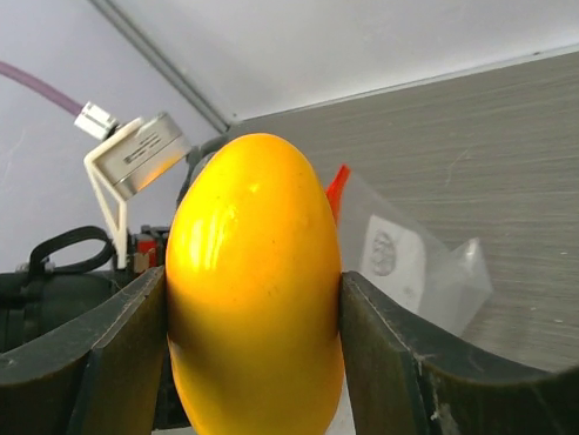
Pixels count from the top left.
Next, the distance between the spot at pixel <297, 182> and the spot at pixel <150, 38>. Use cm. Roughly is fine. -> 87 cm
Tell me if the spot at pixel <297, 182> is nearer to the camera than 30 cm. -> Yes
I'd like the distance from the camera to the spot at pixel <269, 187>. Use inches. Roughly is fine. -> 5 in
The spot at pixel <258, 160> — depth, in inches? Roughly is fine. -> 5 in
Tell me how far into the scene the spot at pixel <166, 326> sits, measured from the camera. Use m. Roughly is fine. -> 0.14 m
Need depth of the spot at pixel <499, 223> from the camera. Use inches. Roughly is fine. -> 18 in
